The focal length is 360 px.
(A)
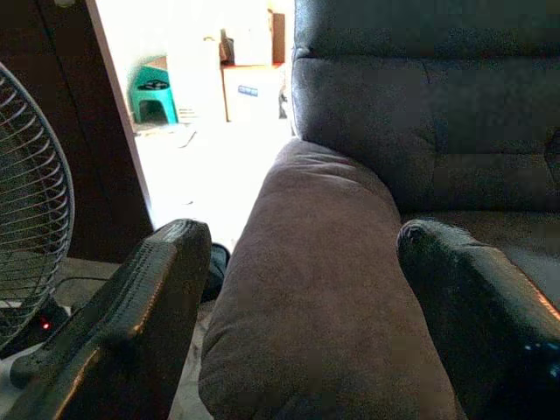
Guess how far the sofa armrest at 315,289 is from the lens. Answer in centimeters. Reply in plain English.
It's about 38.3 centimetres away.
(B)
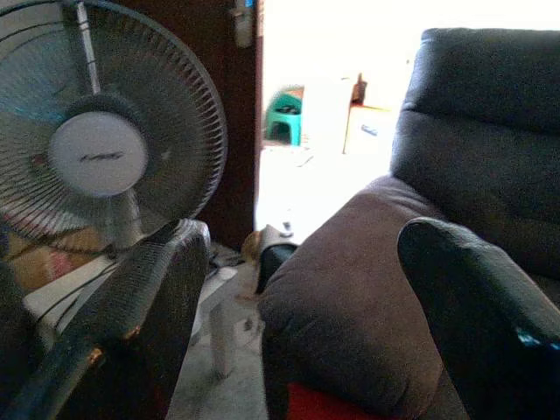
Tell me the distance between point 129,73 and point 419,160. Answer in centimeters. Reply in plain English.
66.9 centimetres
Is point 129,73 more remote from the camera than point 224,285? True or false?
false
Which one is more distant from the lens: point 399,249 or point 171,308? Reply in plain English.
Point 399,249 is more distant.
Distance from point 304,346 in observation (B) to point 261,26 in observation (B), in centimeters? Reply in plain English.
Estimated: 98.6 centimetres.
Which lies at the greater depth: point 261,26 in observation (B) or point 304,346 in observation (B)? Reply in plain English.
My answer is point 261,26 in observation (B).
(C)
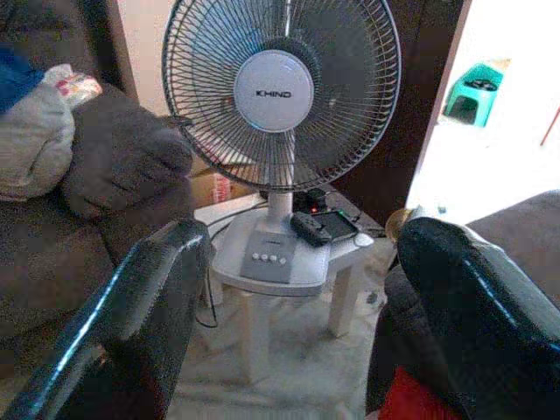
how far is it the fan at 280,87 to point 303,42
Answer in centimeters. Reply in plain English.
I'd say 9.4 centimetres.
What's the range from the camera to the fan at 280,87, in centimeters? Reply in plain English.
I'd estimate 45.4 centimetres.
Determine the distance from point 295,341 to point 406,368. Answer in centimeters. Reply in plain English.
About 52.6 centimetres, straight-line.
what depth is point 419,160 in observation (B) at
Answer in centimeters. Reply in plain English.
Roughly 86.8 centimetres from the viewpoint.
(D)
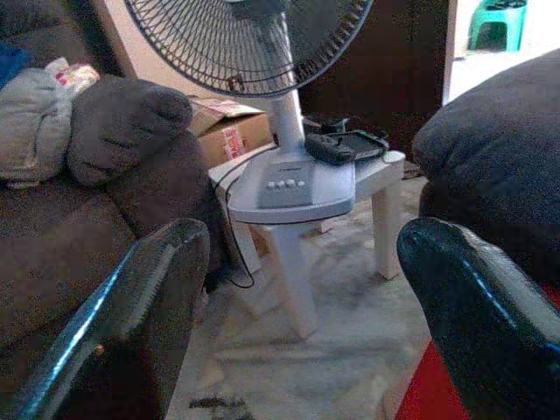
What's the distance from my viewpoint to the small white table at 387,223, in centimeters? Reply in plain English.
Around 81.6 centimetres.
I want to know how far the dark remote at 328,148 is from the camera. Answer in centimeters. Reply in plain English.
66.6 centimetres from the camera.
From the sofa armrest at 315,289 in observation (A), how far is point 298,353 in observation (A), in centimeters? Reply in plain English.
~7.6 centimetres
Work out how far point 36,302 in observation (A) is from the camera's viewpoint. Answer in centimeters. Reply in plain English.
That's 34.3 centimetres.
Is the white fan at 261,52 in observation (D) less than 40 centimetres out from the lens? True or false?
false
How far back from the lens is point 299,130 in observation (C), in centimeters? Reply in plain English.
Roughly 54.7 centimetres from the viewpoint.
